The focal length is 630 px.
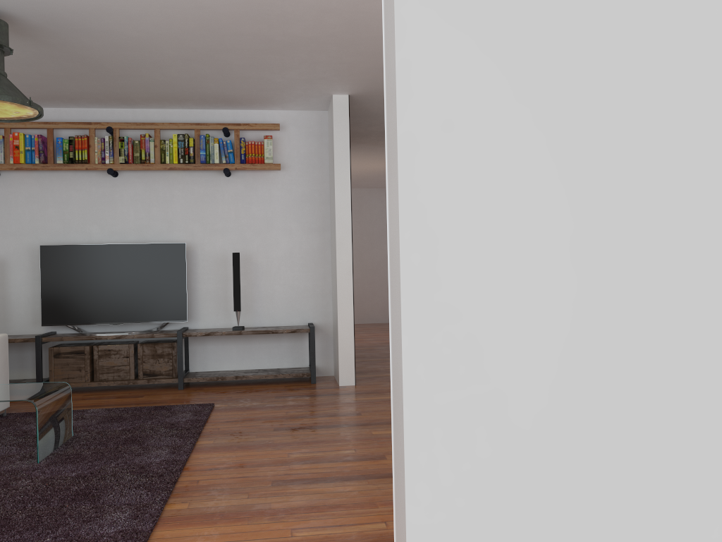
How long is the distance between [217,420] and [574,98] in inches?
147

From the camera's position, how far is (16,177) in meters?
5.56

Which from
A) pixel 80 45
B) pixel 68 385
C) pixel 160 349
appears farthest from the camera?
pixel 160 349

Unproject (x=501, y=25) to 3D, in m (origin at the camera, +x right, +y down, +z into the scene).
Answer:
(0.22, -0.38, 0.96)

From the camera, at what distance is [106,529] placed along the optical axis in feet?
7.87

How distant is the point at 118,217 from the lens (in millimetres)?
5670

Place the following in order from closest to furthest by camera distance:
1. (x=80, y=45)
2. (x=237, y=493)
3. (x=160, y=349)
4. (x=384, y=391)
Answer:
1. (x=237, y=493)
2. (x=80, y=45)
3. (x=384, y=391)
4. (x=160, y=349)

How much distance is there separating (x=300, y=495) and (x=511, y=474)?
2.00 metres

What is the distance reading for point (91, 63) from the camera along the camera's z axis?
4.45 metres

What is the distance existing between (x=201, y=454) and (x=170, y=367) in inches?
84.6

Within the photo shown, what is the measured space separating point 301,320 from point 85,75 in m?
2.72

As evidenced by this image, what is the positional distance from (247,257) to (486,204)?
16.5 feet

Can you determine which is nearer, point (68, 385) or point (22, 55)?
point (68, 385)

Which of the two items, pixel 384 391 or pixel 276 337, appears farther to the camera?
pixel 276 337

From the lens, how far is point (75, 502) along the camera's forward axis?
270 centimetres

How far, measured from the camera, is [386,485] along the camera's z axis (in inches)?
114

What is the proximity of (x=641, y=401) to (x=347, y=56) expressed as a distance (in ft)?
12.7

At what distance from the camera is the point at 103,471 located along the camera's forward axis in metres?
3.12

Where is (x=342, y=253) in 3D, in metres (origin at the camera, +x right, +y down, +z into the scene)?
(-0.16, -0.15, 5.39)

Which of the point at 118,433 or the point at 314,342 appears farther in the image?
the point at 314,342

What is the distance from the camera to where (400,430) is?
3.18 ft

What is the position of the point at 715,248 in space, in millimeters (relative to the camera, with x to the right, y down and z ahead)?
(569, -37, 1004)

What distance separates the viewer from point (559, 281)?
97 cm
